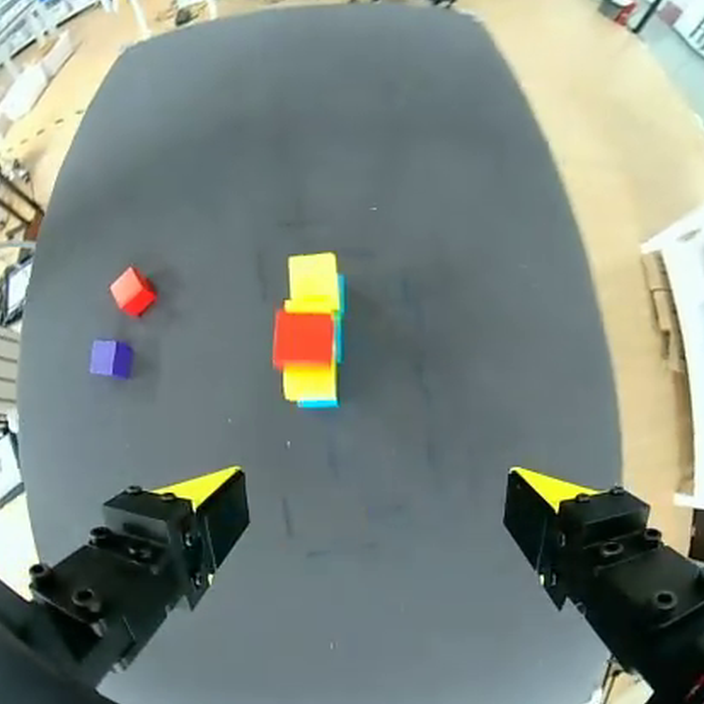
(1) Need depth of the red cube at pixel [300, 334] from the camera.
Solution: about 188 mm
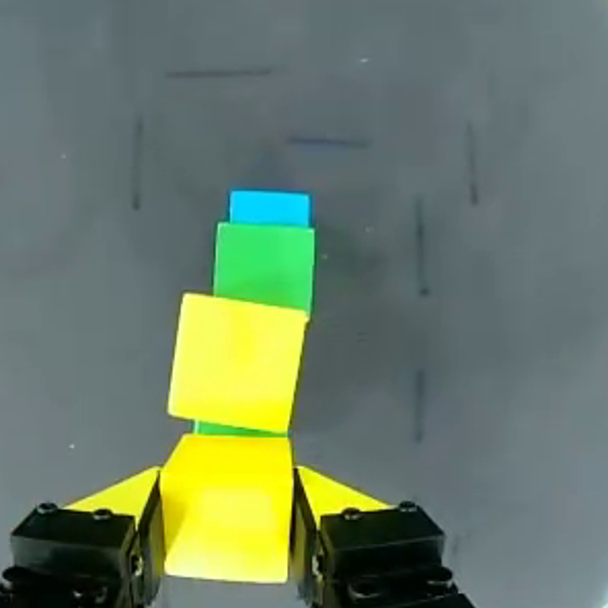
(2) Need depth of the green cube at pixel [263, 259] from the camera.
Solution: about 130 mm
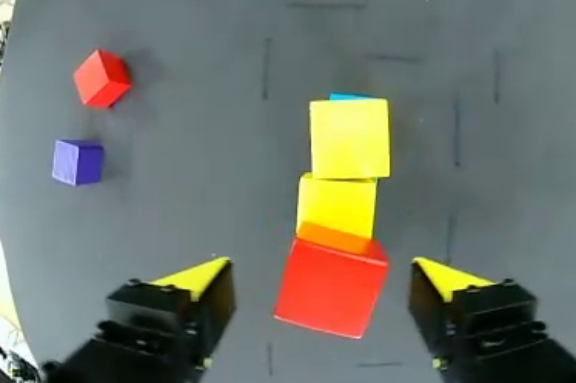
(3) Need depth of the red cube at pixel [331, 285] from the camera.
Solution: about 95 mm
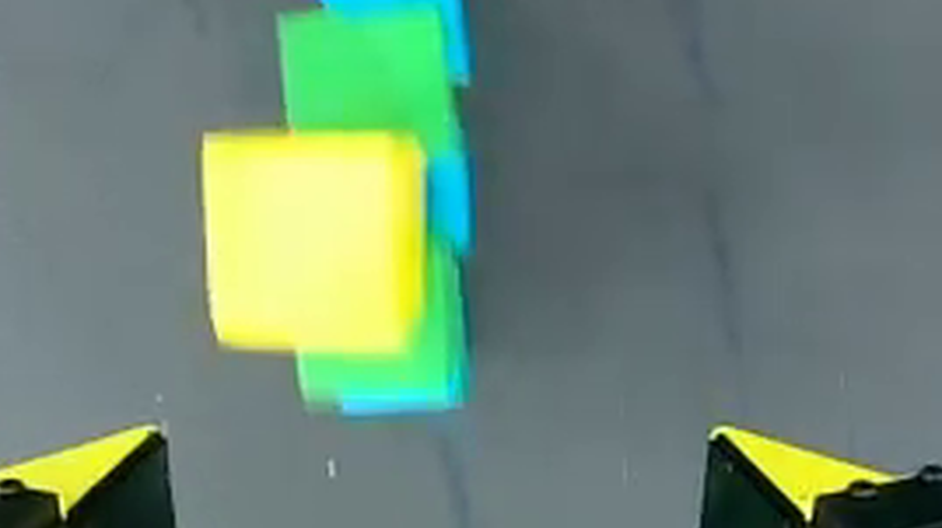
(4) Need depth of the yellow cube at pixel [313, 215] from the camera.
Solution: about 106 mm
